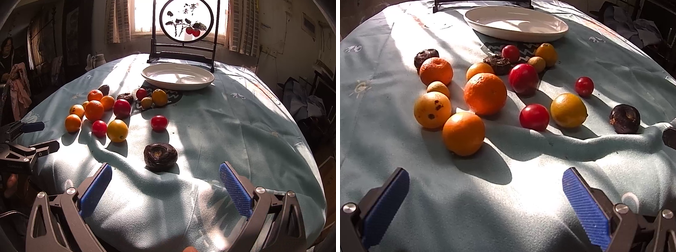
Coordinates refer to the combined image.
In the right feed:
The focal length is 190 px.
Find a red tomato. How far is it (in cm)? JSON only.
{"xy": [533, 117], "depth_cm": 18.4}
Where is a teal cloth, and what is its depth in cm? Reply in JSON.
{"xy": [340, 116], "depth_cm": 19.9}
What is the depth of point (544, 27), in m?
0.45
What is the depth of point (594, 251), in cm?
9.3
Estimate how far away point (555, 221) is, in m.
0.11
